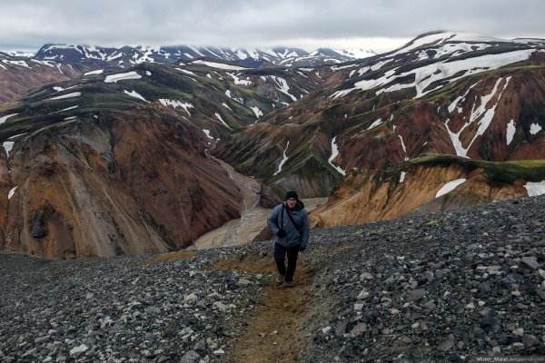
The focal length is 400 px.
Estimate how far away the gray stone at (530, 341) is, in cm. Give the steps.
Opposite edges: (522, 341), (539, 341)
True span ~ 31.0 cm
Span in pixels = 539 - 522 = 17 px
Depth = focal length * true span / span in pixels = 400 * 31.0 / 17 = 729.4 cm
